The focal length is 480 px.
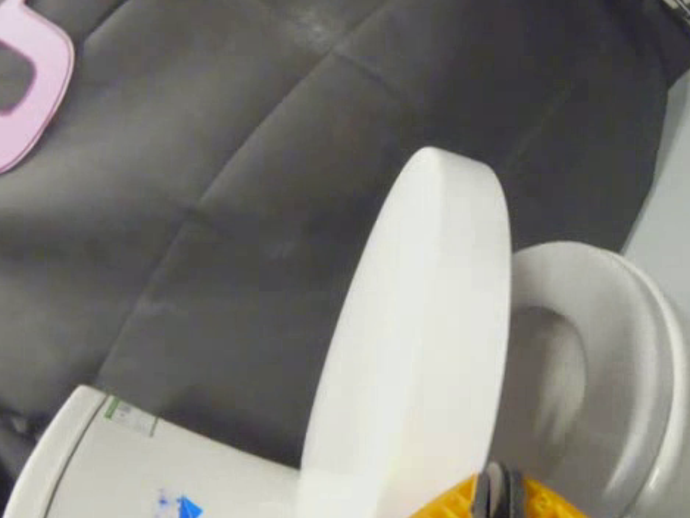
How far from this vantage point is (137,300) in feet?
2.282

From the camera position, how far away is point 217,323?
0.718 meters

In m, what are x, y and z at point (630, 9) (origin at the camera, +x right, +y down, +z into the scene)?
(0.545, -0.647, 0.778)

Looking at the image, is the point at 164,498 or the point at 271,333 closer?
the point at 164,498

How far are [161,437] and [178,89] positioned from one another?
1.738ft

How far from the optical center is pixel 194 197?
685mm

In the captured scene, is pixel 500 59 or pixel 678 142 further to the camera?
pixel 678 142

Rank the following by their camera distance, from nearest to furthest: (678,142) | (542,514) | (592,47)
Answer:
(542,514), (592,47), (678,142)

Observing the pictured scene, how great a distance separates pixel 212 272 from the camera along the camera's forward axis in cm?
70.6

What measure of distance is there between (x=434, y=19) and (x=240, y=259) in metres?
0.518

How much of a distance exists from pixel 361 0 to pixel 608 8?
518 millimetres

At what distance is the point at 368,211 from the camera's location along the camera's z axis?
0.722 metres

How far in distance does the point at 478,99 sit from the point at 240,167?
388 millimetres

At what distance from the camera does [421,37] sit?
0.689 m

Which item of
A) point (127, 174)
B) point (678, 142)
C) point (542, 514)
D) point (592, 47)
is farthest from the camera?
point (678, 142)

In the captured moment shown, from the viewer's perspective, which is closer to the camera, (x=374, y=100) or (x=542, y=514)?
(x=542, y=514)

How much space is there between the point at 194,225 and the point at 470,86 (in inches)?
19.12

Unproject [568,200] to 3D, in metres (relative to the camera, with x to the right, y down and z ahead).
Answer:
(0.384, -0.124, 0.775)

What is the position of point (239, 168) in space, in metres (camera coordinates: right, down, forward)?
(-0.161, -0.149, 0.687)

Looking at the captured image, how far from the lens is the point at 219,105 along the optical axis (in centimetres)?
66.8

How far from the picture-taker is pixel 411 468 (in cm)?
12.6

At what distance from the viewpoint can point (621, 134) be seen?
0.789 metres

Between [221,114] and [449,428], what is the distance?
656mm
